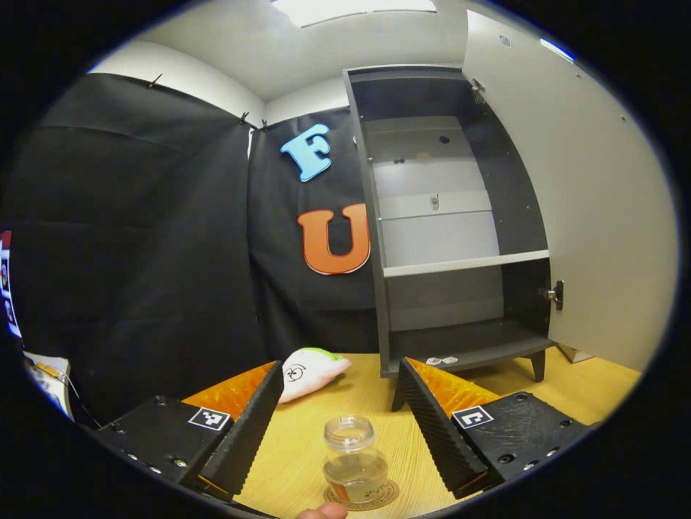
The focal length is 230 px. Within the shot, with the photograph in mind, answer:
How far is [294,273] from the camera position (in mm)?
938

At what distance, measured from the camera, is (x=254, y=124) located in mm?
1121

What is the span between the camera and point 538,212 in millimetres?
334

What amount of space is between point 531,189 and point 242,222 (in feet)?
3.50

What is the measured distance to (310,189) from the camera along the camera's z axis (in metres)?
0.98

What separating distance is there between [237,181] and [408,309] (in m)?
0.98

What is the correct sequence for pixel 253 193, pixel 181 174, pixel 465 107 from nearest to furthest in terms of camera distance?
pixel 465 107
pixel 181 174
pixel 253 193

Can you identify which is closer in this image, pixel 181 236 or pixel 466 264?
pixel 466 264

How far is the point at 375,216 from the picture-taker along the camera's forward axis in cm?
39.5

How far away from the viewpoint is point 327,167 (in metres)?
0.97

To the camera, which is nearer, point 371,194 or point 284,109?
point 371,194

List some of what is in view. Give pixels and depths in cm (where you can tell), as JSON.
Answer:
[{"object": "dark cabinet", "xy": [455, 223], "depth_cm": 61.3}, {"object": "small clear bottle", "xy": [353, 458]}, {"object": "round coaster", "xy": [385, 496]}]

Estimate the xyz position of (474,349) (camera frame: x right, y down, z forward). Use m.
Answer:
(0.267, 0.211, 0.388)

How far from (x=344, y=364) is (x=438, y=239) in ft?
1.54

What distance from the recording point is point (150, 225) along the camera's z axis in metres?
0.62

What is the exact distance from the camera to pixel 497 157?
45.4 cm

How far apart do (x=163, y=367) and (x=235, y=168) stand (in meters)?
1.06

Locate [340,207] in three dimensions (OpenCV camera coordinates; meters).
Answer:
(-0.022, -0.239, 0.918)
